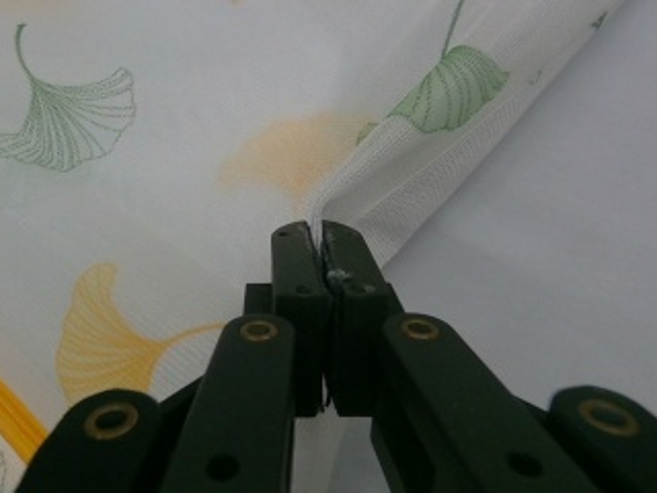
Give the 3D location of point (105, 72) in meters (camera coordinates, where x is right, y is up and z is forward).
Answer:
(-0.089, 0.069, 0.170)

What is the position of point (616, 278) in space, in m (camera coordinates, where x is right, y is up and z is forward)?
(0.082, -0.009, 0.135)

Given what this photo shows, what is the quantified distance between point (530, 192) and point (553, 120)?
0.03m

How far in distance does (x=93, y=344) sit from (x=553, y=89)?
168 millimetres

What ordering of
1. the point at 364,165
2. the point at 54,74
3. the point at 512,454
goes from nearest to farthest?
the point at 512,454 → the point at 364,165 → the point at 54,74

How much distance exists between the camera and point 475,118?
14.0 cm

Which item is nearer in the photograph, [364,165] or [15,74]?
[364,165]

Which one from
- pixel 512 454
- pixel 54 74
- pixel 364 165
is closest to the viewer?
pixel 512 454

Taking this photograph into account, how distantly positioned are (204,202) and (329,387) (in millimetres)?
94

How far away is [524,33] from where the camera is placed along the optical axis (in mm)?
145

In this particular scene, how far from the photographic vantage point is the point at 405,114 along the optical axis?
0.13 metres

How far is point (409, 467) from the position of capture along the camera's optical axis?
0.220ft

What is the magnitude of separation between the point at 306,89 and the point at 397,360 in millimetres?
124

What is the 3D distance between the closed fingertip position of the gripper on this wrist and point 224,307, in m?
0.04

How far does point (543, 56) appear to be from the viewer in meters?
0.15

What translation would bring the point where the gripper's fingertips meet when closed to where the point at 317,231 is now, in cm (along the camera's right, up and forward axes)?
(-0.1, 1.1, 0.9)

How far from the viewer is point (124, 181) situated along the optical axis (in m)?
0.16

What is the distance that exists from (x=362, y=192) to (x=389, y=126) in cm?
2.0

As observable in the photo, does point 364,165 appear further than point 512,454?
Yes

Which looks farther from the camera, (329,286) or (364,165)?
(364,165)

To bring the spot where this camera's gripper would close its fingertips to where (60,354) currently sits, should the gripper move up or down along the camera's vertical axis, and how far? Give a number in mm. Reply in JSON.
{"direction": "down", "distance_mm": 27}

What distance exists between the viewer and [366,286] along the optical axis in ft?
0.27

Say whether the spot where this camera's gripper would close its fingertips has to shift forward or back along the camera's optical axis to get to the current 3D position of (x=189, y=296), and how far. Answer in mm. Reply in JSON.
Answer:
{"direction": "forward", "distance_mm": 26}

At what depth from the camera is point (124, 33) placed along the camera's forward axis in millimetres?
175

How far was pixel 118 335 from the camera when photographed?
0.13m

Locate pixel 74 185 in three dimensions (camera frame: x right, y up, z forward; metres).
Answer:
(-0.095, 0.023, 0.159)

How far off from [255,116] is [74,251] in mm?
82
